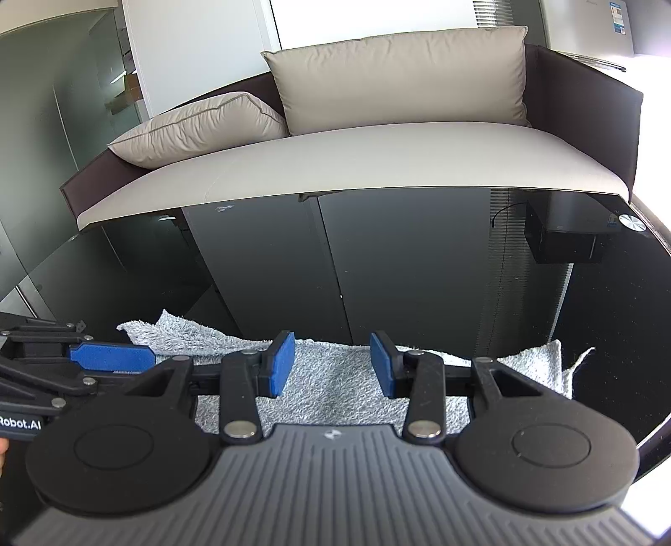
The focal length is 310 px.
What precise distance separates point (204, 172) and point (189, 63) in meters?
1.032

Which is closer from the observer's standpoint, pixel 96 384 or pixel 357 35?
pixel 96 384

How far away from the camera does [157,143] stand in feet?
4.004

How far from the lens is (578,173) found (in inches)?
17.61

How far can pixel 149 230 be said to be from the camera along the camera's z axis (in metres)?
0.486

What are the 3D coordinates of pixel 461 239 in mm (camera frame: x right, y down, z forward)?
(115, -24, 265)

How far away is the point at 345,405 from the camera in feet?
0.501

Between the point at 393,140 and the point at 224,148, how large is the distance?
763 mm

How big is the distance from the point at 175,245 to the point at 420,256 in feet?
1.062

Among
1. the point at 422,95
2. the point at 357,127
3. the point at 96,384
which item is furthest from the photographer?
the point at 357,127

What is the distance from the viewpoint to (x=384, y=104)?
94.8 cm

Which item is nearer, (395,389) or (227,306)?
(395,389)

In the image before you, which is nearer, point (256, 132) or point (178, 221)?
point (178, 221)

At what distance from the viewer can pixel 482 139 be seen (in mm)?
663

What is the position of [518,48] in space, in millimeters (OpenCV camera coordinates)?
(611, -720, 704)

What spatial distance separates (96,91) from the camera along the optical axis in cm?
222.4

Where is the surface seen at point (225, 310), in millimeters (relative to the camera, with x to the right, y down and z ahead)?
(-91, 37, 251)

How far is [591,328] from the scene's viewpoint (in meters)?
0.150

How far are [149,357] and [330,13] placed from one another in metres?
1.480

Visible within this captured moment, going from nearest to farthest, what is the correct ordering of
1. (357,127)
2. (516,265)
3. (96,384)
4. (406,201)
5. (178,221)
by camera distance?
(96,384)
(516,265)
(406,201)
(178,221)
(357,127)

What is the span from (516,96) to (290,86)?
816 millimetres

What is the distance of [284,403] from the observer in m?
0.161

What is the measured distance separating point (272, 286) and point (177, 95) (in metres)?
1.799
